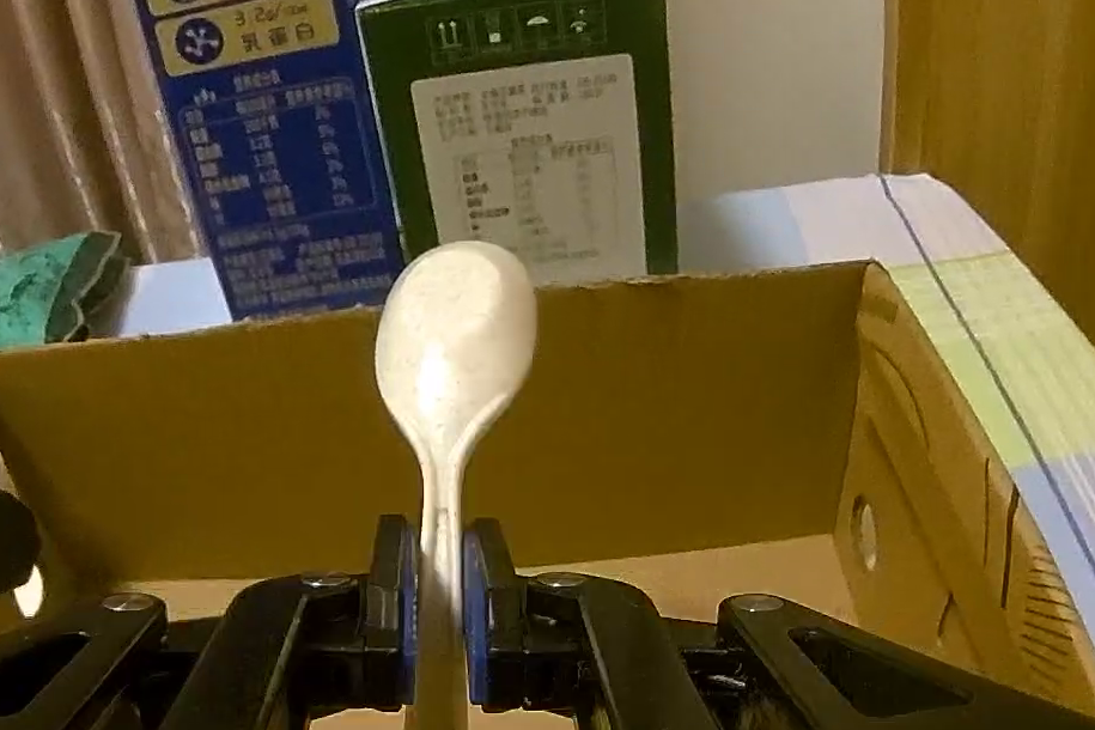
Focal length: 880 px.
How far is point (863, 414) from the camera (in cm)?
26.4
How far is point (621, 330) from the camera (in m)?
0.270
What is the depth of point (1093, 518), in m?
0.288
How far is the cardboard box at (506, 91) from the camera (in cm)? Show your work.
True size ≈ 12.1 cm
Endpoints: (377, 102), (669, 78)
Apparent size = √((669 - 377)² + (102 - 78)²) = 293 px
Depth = focal length · true size / apparent size = 880 · 12.1 / 293 = 36.3 cm
